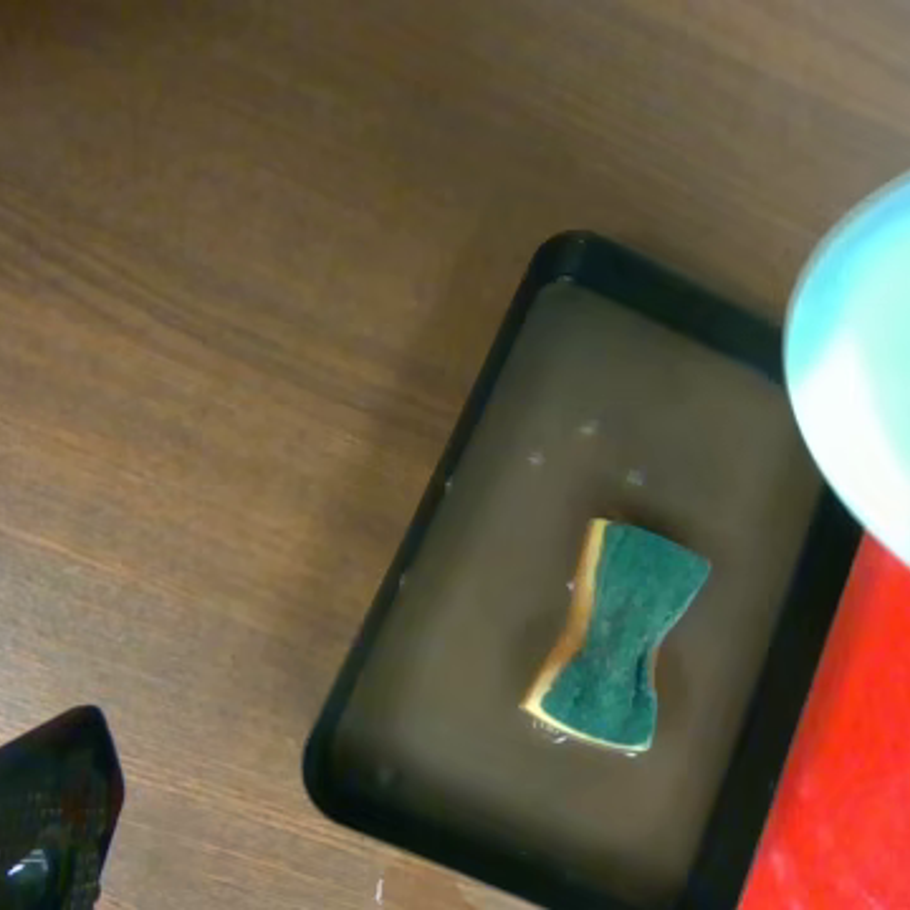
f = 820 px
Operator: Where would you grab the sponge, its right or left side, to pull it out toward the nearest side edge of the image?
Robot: right
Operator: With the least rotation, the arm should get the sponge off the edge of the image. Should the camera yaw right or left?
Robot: left
